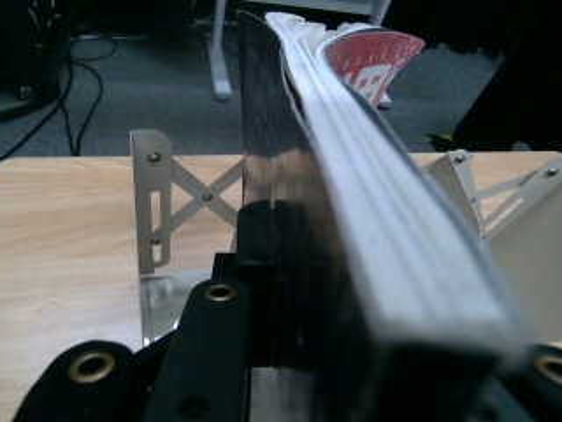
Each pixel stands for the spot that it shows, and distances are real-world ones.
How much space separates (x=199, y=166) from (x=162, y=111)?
3.425 ft

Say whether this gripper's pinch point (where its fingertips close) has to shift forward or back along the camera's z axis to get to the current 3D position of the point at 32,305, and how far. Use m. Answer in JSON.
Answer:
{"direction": "forward", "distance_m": 0.181}

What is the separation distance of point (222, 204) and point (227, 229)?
3.87 inches

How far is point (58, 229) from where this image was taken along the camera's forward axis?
13.47 inches

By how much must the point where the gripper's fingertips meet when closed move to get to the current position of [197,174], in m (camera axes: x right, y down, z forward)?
(-0.097, -0.048, 0.320)

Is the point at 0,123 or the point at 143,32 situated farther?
the point at 143,32

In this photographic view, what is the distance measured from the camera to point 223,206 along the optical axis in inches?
11.68

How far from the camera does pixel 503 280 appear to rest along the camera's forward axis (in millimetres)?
367

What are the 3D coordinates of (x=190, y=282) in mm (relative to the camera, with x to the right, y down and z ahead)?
(-83, 65, 342)

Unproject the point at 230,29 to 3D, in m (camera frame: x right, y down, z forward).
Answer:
(-0.254, -0.916, 1.892)

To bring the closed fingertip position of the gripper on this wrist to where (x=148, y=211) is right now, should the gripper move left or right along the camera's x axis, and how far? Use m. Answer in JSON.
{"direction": "left", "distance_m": 0.096}

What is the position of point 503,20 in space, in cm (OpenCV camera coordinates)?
(130.8, -113.1, 237.3)

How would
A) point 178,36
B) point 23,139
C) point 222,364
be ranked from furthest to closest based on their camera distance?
point 178,36 > point 23,139 > point 222,364

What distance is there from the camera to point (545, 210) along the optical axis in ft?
1.109

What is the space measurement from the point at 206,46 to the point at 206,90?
349mm

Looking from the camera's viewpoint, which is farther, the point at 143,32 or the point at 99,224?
the point at 143,32

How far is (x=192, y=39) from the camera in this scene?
174.4 centimetres

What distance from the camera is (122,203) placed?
378 millimetres

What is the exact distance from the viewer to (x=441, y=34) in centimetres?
234.3

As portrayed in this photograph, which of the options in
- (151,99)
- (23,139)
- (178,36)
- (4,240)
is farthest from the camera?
(178,36)

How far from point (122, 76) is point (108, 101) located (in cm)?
16.8

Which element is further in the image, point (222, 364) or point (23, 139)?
point (23, 139)

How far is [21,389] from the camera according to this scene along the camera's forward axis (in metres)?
0.258

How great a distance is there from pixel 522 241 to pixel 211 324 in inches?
14.42

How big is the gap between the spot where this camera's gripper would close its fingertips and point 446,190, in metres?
0.223

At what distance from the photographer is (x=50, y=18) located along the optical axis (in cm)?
127.9

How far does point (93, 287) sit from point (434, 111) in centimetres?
188.1
